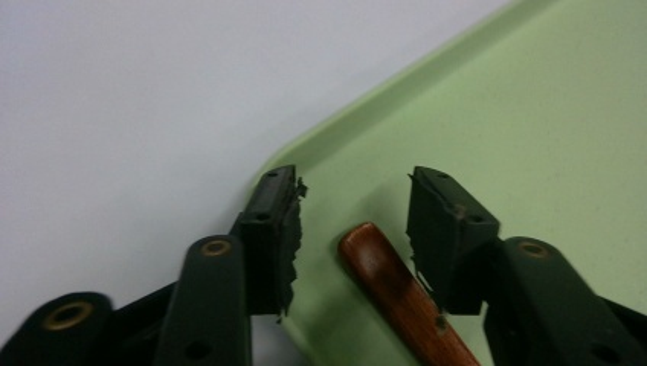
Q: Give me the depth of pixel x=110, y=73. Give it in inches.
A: 6 in
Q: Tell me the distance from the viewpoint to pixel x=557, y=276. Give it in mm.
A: 61 mm
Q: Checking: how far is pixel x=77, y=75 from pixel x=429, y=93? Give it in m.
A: 0.16 m
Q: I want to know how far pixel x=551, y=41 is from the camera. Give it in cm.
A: 15 cm
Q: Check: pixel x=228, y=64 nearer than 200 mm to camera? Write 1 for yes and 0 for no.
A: 1
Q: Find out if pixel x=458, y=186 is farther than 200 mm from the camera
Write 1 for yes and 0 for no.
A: 0
